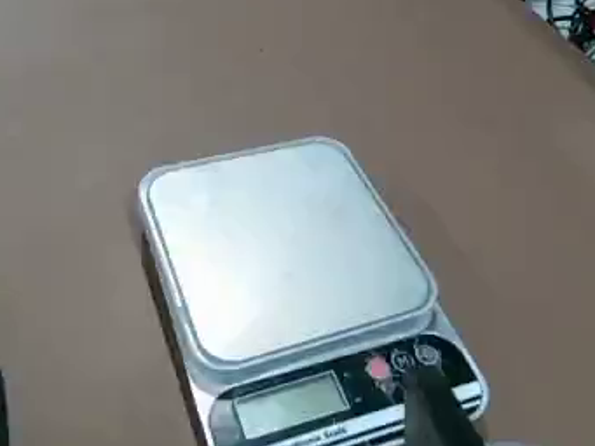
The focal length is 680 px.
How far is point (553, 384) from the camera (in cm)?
37.6
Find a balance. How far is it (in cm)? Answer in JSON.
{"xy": [302, 310], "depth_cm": 36.0}
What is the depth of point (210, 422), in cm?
32.6
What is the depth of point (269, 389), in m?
0.340
